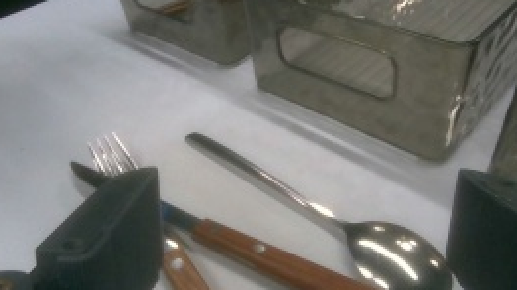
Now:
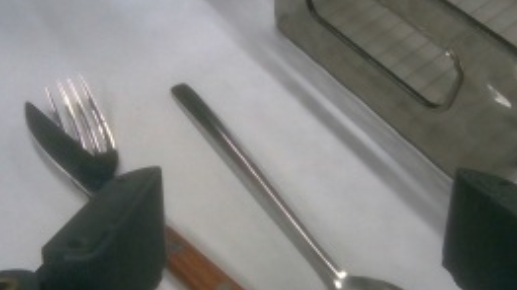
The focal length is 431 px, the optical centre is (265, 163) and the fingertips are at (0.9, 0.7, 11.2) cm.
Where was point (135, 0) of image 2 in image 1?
[143, 88]
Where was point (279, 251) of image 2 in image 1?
[294, 223]
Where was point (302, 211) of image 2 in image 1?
[306, 194]
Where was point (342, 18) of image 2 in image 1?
[307, 60]
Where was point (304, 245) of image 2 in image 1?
[313, 215]
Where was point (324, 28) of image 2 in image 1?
[295, 71]
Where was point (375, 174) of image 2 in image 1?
[356, 163]
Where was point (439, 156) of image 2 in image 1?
[401, 141]
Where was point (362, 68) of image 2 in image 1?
[329, 93]
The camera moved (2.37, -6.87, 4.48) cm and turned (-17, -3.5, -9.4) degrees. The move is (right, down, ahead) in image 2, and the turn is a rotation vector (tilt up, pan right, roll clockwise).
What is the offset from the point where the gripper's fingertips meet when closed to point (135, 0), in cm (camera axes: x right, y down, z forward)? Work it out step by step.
In image 1: (143, 88)
Lens distortion: small
Corrected for the turn = (143, 88) rotated by (17, 3.5, 9.4) degrees = (186, -72)
Shift in y = -72 - 0 = -72 px
Pixels from centre = -72 - 163 = -235 px
Depth = (focal length · move down - pixels from centre · move ahead) / shift = (431 · (-6.87) - (-235) · 4.48) / (-72) = (-2960.97 - (-1052.8)) / (-72) = -1908.17 / (-72) = 26.5 cm
Right of the camera = (x - centre x) · depth / focal length = (135 - 265) · 26.5 / 431 = -8.0 cm
Down from the camera = (y - centre y) · depth / focal length = (0 - 163) · 26.5 / 431 = -10.0 cm
From the fingertips = (right, down, depth) - fingertips = (-8.0, -10.0, 26.5) - (0.9, 0.7, 11.2) = (-8.9, -10.7, 15.3) cm
Is that point where the fingertips would close? no
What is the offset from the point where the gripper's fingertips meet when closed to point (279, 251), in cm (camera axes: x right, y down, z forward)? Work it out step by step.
In image 1: (294, 223)
Lens distortion: small
Corrected for the turn = (294, 223) rotated by (17, 3.5, 9.4) degrees = (321, 101)
Shift in y = 101 - 251 = -150 px
Pixels from centre = 101 - 163 = -62 px
Depth = (focal length · move down - pixels from centre · move ahead) / shift = (431 · (-6.87) - (-62) · 4.48) / (-150) = (-2960.97 - (-277.76)) / (-150) = -2683.21 / (-150) = 17.9 cm
Right of the camera = (x - centre x) · depth / focal length = (279 - 265) · 17.9 / 431 = 0.6 cm
Down from the camera = (y - centre y) · depth / focal length = (251 - 163) · 17.9 / 431 = 3.7 cm
From the fingertips = (right, down, depth) - fingertips = (0.6, 3.7, 17.9) - (0.9, 0.7, 11.2) = (-0.3, 3.0, 6.7) cm
Is that point where the fingertips would close? no
